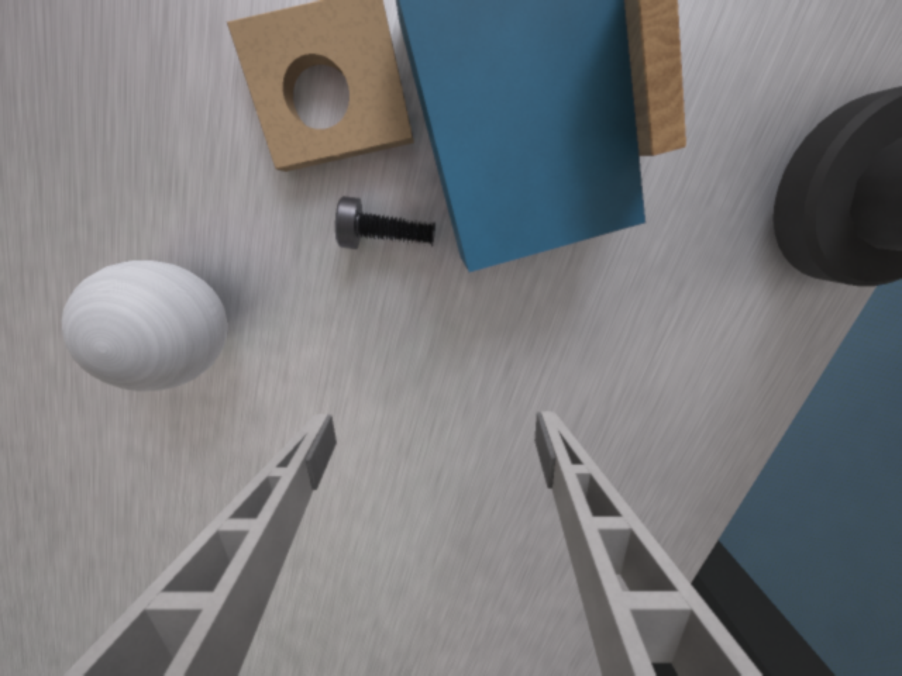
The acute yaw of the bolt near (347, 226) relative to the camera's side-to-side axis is 8 degrees.
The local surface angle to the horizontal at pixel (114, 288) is 49 degrees.
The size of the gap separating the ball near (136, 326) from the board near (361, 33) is 0.059 metres.
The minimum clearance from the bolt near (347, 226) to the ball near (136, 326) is 0.059 metres.
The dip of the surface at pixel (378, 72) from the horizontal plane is 0 degrees.
